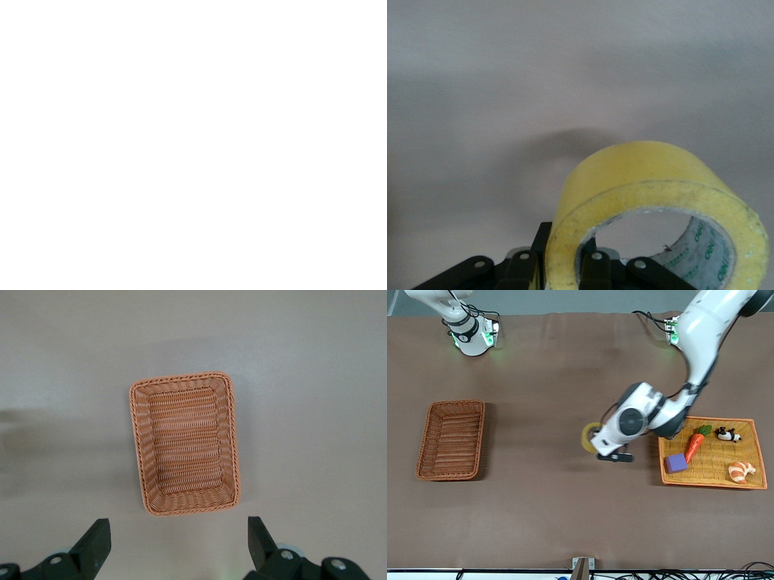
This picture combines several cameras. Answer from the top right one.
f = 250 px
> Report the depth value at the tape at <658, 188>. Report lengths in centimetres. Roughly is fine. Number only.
11
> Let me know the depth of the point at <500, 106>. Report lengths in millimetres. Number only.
212
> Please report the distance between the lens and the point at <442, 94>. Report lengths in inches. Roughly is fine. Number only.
8
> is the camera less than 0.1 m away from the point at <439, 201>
No.
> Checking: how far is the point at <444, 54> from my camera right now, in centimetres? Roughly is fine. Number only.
20
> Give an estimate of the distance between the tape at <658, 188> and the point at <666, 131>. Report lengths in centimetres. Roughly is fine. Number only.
13
